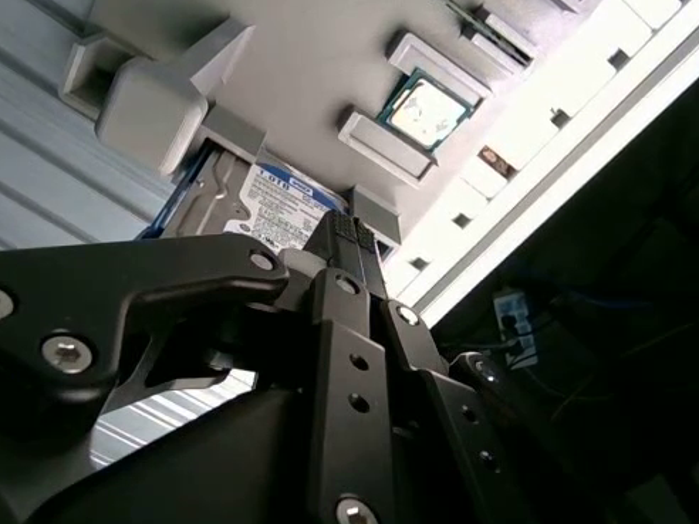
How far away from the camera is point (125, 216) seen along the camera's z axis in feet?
1.18

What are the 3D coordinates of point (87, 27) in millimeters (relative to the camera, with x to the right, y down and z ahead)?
(-142, -127, 298)

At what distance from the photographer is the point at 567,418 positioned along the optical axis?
1535 millimetres

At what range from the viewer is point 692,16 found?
0.999ft

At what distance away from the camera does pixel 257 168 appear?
0.30 metres

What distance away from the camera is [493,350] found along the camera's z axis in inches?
55.67

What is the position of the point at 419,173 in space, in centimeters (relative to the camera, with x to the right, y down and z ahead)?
(4.0, -5.0, 32.8)

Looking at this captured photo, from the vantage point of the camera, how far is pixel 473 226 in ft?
1.20

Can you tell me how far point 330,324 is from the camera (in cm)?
10.4

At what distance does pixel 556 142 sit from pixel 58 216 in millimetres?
314

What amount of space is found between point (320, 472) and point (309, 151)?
27.7 cm

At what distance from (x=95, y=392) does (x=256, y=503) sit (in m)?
0.02

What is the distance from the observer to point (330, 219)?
16.3cm

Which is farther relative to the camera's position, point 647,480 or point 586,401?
point 647,480

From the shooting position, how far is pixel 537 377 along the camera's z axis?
1468mm

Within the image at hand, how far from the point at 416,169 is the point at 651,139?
102.4cm

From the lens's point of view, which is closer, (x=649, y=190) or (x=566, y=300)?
(x=649, y=190)

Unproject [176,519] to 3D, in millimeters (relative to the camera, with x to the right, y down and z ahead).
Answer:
(-19, 29, 61)

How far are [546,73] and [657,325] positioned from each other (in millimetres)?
1251

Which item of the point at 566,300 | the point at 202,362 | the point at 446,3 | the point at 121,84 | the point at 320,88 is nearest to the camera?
the point at 202,362

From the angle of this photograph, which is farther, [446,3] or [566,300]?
[566,300]

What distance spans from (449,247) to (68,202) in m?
0.25

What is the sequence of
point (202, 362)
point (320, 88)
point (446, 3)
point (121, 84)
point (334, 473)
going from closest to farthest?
1. point (334, 473)
2. point (202, 362)
3. point (121, 84)
4. point (446, 3)
5. point (320, 88)
